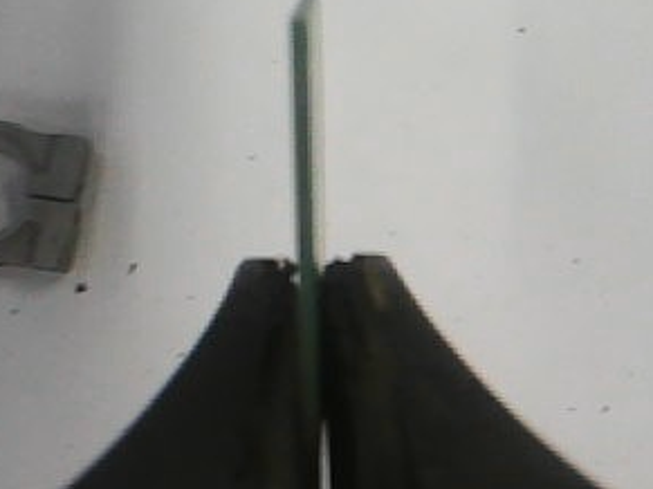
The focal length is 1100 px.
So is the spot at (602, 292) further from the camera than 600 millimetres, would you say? No
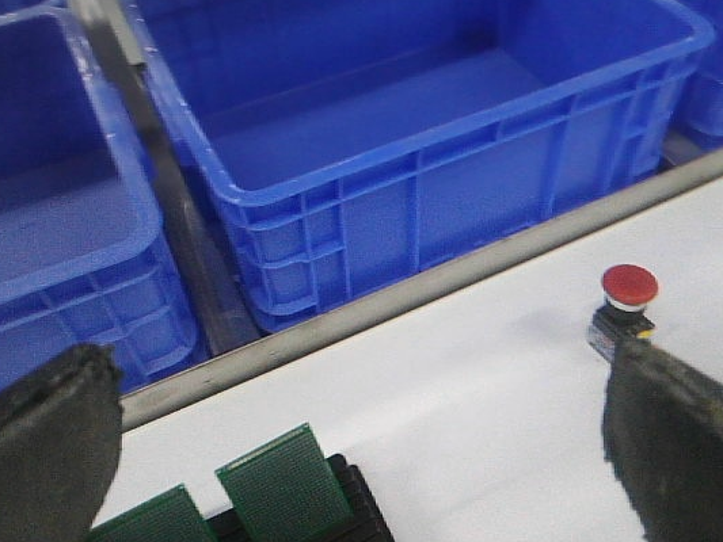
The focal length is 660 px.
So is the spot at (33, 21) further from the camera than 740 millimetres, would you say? No
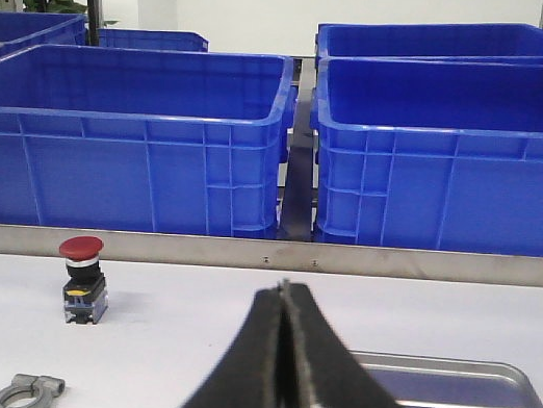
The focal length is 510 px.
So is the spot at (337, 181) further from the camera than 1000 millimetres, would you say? No
